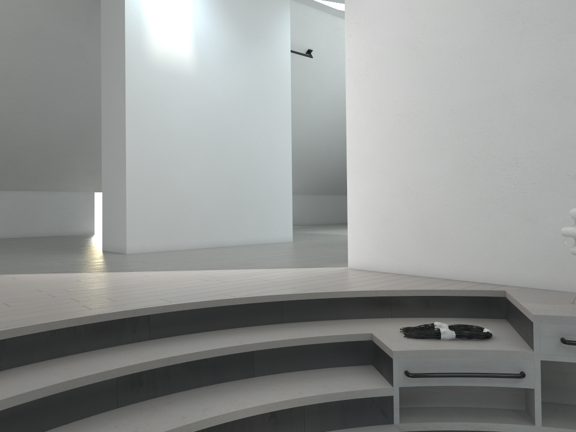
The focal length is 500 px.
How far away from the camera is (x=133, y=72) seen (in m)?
5.91

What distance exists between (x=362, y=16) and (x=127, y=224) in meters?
3.53

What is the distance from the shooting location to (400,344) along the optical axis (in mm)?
2487

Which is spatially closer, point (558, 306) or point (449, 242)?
point (558, 306)

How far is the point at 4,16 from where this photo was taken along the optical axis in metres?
6.81

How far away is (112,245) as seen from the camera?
6.10 metres

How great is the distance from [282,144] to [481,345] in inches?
212

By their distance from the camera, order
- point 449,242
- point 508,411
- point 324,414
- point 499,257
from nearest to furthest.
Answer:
point 324,414 < point 508,411 < point 499,257 < point 449,242

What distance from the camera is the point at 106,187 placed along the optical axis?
20.5 feet

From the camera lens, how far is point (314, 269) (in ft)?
13.7

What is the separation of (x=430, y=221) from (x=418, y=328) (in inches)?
43.5

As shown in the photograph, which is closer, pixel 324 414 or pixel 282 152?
pixel 324 414

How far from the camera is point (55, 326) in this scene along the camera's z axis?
91.3 inches

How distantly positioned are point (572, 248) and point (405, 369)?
1032 mm

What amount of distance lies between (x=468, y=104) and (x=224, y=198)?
13.2 feet

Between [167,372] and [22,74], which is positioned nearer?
[167,372]

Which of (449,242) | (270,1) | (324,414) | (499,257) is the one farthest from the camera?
(270,1)

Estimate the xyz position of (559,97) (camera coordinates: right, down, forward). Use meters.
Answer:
(1.63, -0.62, 2.99)

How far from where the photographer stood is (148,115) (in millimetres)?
6035

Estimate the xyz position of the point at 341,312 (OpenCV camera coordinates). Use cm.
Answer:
(33, 68, 305)

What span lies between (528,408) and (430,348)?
58 cm

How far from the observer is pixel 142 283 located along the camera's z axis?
11.3 feet

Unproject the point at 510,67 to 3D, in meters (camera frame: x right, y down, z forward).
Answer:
(1.43, -0.86, 3.20)
